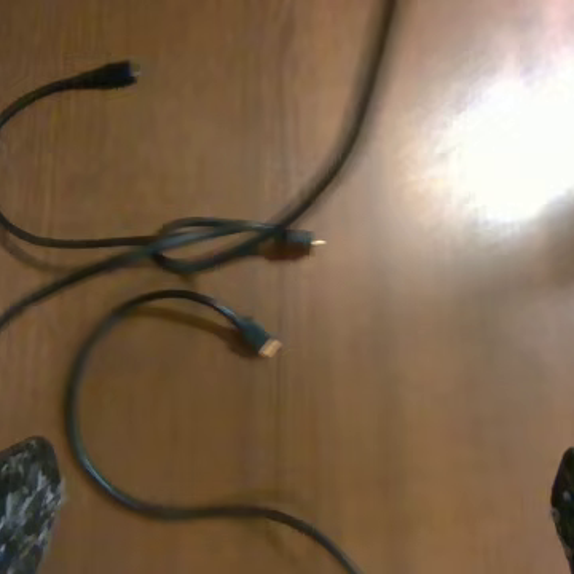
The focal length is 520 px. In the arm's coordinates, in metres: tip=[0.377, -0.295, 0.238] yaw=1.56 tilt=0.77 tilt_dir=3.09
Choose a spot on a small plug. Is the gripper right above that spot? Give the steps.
Small plug: at (260, 342)
Spot straight below the gripper: (296, 458)
Error right in the picture: about -0.026 m
Error up in the picture: about 0.073 m
Picture right, in the arm's axes = (cos(yaw), sin(yaw)) = (cos(1.56), sin(1.56)) = (0.011, 1.000)
Picture up, in the arm's axes = (-sin(yaw), cos(yaw)) = (-1.000, 0.011)
Move = error right * picture right + error up * picture up = -0.026 * (0.011, 1.000) + 0.073 * (-1.000, 0.011) = (-0.073, -0.025) m
Goal = tip + move = (0.377, -0.295) + (-0.073, -0.025) = (0.304, -0.320) m
Distance to move = sqrt((-0.073)^2 + (-0.025)^2) = 0.077 m
Lined up (within 0.02 m)? 0.077 >= 0.02, so no
